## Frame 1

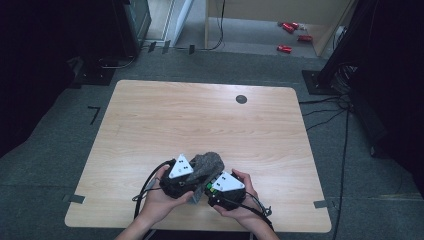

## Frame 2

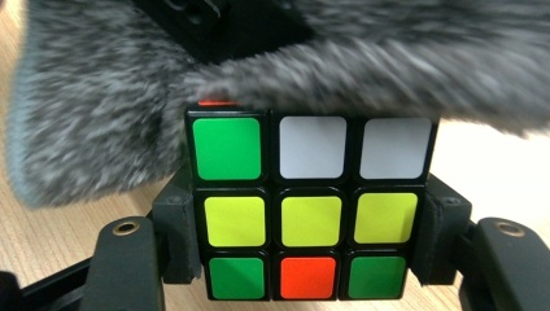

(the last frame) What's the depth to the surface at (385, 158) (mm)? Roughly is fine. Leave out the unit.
68
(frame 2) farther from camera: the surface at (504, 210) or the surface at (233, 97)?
surface at (504, 210)
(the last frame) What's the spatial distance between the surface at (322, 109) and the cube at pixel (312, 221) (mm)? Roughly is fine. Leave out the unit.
29
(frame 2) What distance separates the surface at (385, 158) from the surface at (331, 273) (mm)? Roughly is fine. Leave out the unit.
35
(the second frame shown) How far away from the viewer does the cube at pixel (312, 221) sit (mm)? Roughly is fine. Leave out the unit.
73
